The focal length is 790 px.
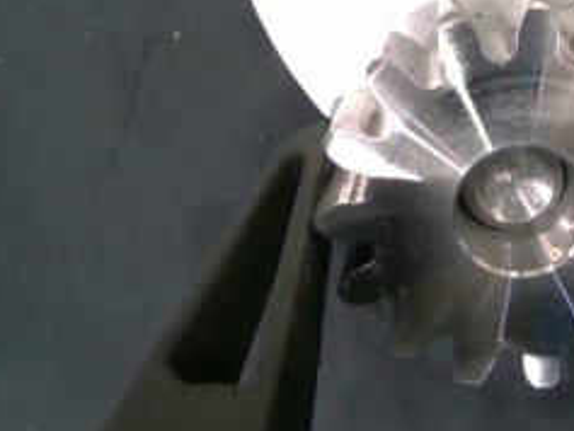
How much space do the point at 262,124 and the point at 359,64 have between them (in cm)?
2.2

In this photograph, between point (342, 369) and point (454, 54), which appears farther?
point (342, 369)

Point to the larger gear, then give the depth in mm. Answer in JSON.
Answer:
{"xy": [512, 216], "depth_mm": 96}

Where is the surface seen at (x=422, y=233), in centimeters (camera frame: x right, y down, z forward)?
(1.7, 0.2, 9.6)

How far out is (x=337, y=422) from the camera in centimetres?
16.1

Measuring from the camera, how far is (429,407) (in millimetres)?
158

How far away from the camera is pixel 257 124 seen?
0.463 feet

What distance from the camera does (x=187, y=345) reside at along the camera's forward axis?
0.282ft

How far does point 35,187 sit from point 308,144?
0.057m

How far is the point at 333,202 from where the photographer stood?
3.90 inches

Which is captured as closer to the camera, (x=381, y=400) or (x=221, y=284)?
(x=221, y=284)

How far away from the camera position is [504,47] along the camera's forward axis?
93mm

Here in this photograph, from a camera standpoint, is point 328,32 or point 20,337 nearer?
point 328,32

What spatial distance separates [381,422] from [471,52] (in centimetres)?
9.1

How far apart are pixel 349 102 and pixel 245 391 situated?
42mm

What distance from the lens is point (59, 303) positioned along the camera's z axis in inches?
6.22

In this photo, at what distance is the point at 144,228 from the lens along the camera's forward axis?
150mm

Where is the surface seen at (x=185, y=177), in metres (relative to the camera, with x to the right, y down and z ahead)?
(-0.017, -0.007, 0.146)
